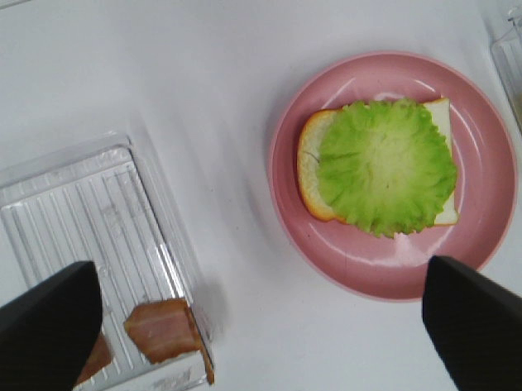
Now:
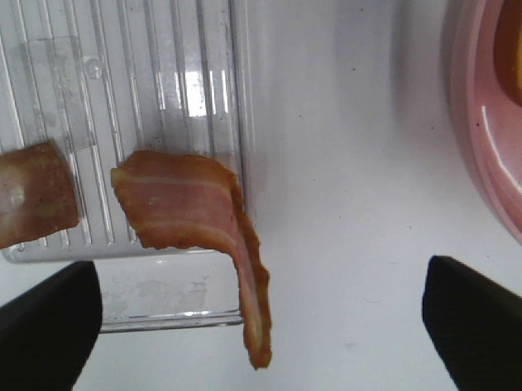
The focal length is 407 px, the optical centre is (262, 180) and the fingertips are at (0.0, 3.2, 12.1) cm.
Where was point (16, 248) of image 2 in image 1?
[77, 388]
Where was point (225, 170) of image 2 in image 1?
[183, 302]
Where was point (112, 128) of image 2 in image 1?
[119, 300]
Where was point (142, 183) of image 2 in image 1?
[142, 325]
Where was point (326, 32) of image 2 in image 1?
[216, 214]
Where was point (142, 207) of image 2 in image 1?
[145, 339]
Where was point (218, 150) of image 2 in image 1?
[178, 292]
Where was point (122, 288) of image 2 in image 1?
[143, 388]
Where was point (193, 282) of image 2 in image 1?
[183, 372]
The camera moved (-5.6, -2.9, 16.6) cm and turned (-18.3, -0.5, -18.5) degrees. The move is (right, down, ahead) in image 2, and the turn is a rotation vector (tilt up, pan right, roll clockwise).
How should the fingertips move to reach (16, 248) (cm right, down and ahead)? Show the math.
In image 1: (77, 388)
Lens distortion: small
With the camera's turn undone = (77, 388) rotated by (18.3, 0.5, 18.5) degrees = (64, 184)
Disparity in y = 184 - 248 = -64 px
Pixels from centre = 184 - 180 = 4 px
Depth = (focal length * move down - pixels from centre * move ahead) / disparity = (407 * (-2.9) - 4 * 16.6) / (-64) = (-1180.3 - 66.4) / (-64) = -1246.7 / (-64) = 19.5 cm
Right of the camera ~ -11.6 cm
Down from the camera ~ 3.2 cm
Offset = (right, down, depth) - fingertips = (-11.6, 3.2, 19.5) - (0.0, 3.2, 12.1) = (-11.6, 0.0, 7.4) cm
Between the fingers? no
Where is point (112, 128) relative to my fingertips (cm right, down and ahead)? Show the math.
In image 1: (119, 300)
Lens distortion: small
With the camera's turn undone = (119, 300) rotated by (18.3, 0.5, 18.5) degrees = (117, 120)
Disparity in y = 120 - 128 = -8 px, too small to triangulate
Depth by eye ~ 18.8 cm
Right of the camera = (x - centre x) * depth / focal length = (112 - 262) * 18.8 / 407 = -6.9 cm
Down from the camera = (y - centre y) * depth / focal length = (128 - 180) * 18.8 / 407 = -2.4 cm
Offset = (right, down, depth) - fingertips = (-6.9, -2.4, 18.8) - (0.0, 3.2, 12.1) = (-6.9, -5.6, 6.7) cm
Between the fingers? no
